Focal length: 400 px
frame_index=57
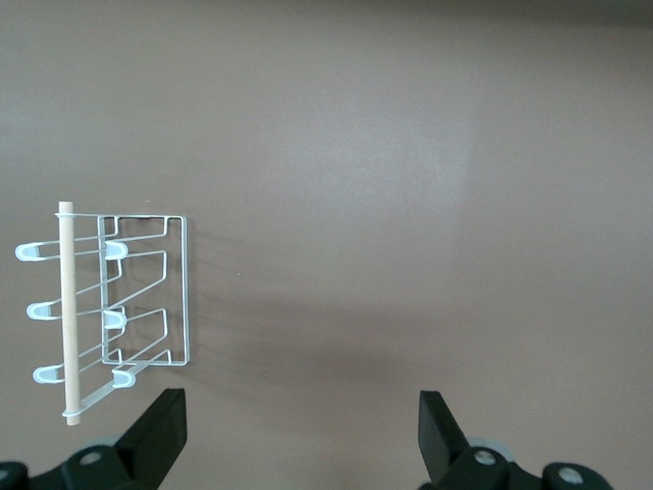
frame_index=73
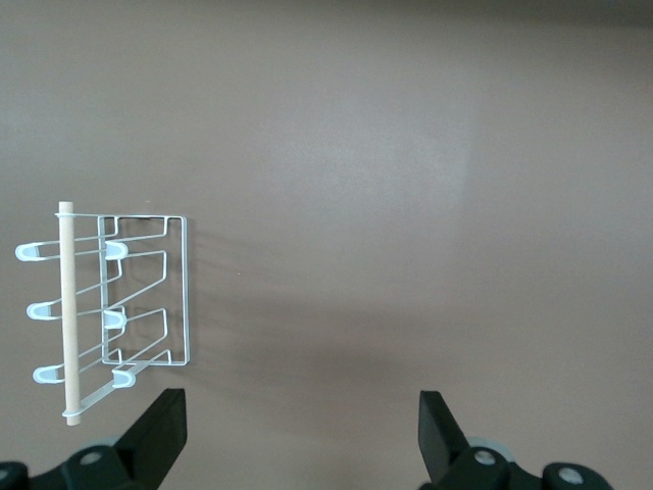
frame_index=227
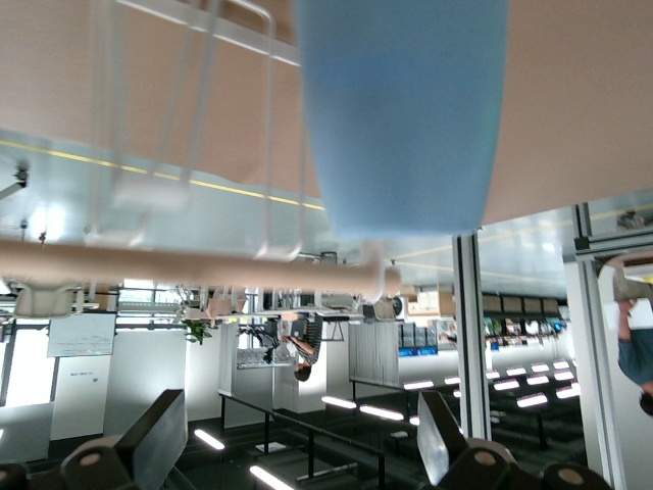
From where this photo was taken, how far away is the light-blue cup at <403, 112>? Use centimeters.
The depth is 17.3 cm.
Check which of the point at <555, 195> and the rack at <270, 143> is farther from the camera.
It's the point at <555, 195>.
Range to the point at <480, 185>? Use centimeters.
It's roughly 17.9 cm from the lens.
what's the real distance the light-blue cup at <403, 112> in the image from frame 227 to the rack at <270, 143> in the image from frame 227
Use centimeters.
roughly 26.7 cm
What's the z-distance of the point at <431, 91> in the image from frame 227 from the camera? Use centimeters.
It's roughly 17.1 cm from the lens.
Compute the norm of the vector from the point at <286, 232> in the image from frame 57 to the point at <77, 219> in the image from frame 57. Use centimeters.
About 32.1 cm, straight-line.
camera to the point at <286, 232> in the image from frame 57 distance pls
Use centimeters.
About 58.6 cm.
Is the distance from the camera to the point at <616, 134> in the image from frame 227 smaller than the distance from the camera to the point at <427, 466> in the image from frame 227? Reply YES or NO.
NO
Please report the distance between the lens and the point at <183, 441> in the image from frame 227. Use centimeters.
Looks like 14.8 cm.
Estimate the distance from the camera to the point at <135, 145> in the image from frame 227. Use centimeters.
It's 41.3 cm away.
